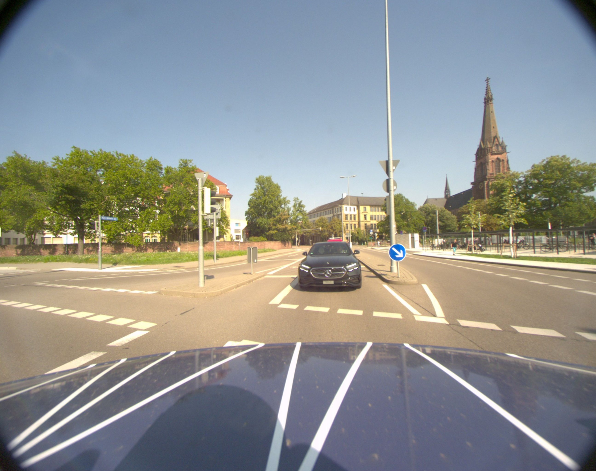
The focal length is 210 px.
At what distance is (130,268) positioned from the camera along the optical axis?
15.0 m

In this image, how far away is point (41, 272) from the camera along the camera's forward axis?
12999mm

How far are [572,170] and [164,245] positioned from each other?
86.0 m

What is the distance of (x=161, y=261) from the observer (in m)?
17.4

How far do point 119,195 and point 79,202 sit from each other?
15166 millimetres

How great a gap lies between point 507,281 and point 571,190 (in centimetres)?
6649

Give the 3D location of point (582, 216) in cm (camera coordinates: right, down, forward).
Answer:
(6122, -469, 4519)

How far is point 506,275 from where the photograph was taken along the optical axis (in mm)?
8827

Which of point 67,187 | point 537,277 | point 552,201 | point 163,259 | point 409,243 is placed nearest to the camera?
point 537,277

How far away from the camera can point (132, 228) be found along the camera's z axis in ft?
132

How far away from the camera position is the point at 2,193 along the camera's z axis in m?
33.7

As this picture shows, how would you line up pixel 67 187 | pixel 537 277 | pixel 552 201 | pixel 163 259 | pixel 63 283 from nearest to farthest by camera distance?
pixel 537 277
pixel 63 283
pixel 163 259
pixel 67 187
pixel 552 201

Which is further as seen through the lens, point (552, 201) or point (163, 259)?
point (552, 201)

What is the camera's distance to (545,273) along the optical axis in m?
9.19

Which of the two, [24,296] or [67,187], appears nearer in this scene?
[24,296]

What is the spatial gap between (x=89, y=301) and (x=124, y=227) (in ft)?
151

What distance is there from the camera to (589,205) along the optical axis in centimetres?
4521

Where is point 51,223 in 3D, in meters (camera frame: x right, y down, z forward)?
(-45.11, -2.55, 38.17)

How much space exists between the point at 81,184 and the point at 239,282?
81.9 ft

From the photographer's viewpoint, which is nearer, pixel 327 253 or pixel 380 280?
pixel 380 280

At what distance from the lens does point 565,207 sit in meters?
45.8

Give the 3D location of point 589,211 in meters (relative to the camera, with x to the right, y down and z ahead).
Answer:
(62.29, -5.67, 44.82)

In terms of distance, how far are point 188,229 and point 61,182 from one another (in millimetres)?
32092
